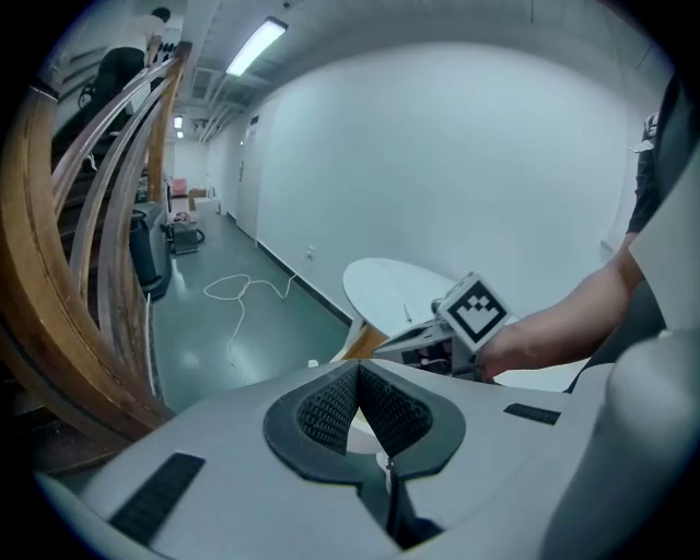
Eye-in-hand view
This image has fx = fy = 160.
Which sits in front relative to the camera, the point at x=248, y=255 or the point at x=485, y=303?
The point at x=485, y=303
Can you tell if the point at x=265, y=170 is more than 400 centimetres away from the camera?
No
What's the depth to the point at x=369, y=389, in cm?
8.9 centimetres
Which sits closer to the camera, the point at x=366, y=278 or the point at x=446, y=302, in this frame?
The point at x=446, y=302
Tell me how far into the scene the point at x=477, y=205 sits, measured from the camera. Report lengths in cm.
64.7 centimetres
